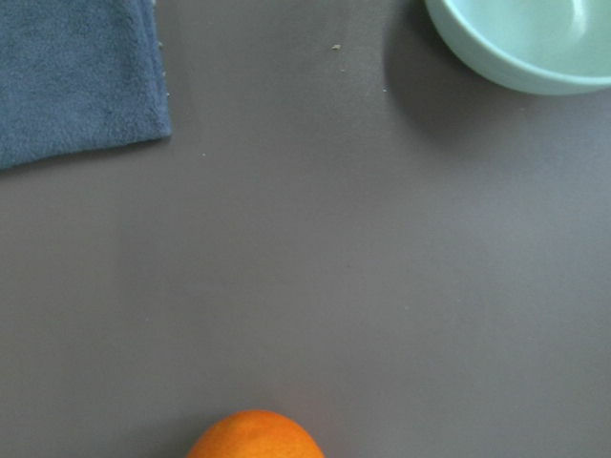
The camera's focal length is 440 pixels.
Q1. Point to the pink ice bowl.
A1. no pink ice bowl visible

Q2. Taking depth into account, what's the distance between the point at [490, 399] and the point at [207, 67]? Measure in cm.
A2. 23.0

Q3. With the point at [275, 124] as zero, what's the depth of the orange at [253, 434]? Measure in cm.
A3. -5.3

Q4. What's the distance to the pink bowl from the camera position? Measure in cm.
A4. no pink bowl visible

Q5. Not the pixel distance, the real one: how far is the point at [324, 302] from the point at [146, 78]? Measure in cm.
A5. 14.9

